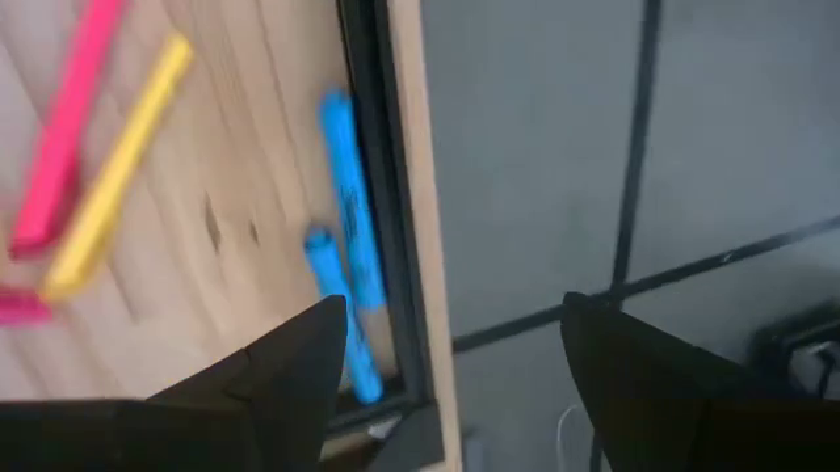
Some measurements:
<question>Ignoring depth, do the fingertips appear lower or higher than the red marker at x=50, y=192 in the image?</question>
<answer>In the image, the fingertips appear lower than the red marker at x=50, y=192.</answer>
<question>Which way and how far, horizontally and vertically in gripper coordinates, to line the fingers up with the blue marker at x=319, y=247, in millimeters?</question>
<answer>The alignment correction needed for the blue marker at x=319, y=247 in the gripper frame is 63 mm left and 29 mm down.</answer>
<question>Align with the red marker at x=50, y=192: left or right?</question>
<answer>Pretty sure it's left.</answer>
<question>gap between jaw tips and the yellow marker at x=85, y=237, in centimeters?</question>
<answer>Looks like 18 cm.</answer>
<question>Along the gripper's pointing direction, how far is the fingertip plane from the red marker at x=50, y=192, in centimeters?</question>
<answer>8 cm ahead.</answer>
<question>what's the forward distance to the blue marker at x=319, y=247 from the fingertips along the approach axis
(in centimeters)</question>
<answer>That'd be 12 cm.</answer>
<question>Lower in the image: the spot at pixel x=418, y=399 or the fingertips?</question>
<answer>In the image, the spot at pixel x=418, y=399 appears lower than the fingertips.</answer>
